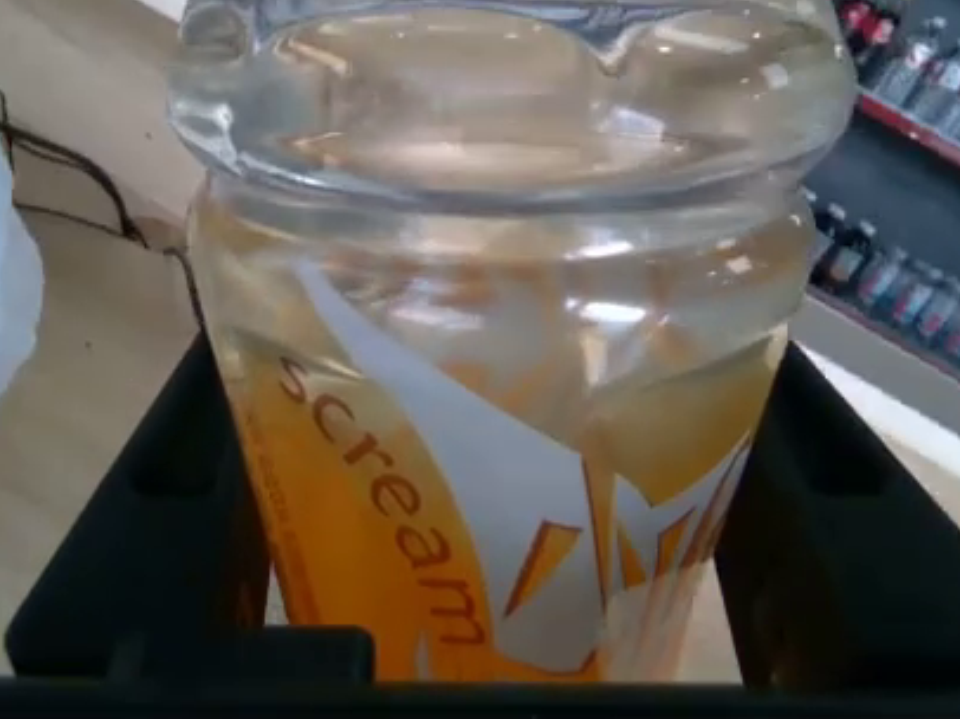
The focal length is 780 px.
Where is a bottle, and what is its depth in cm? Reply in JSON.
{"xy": [897, 72], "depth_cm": 148.2}
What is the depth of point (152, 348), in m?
0.411
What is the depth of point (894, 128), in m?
1.619
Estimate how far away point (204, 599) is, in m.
0.067
